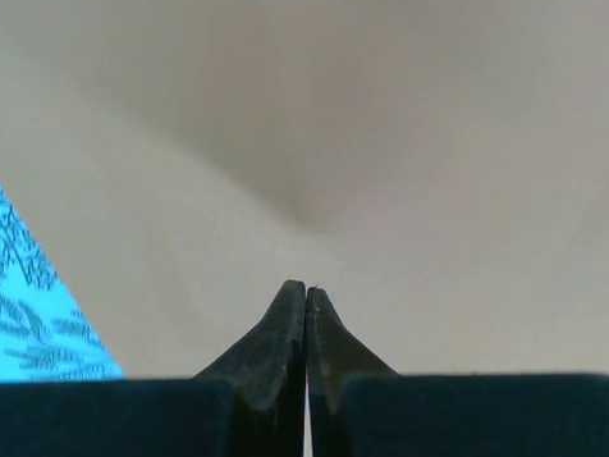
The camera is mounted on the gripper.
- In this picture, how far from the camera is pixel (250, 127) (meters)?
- 0.143 meters
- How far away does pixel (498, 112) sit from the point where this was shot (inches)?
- 5.9 inches
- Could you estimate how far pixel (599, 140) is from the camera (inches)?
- 6.3 inches
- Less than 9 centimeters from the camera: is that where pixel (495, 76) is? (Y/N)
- N
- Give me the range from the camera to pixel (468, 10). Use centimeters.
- 13.4 centimeters
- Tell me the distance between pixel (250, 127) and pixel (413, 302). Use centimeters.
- 9.0 centimeters
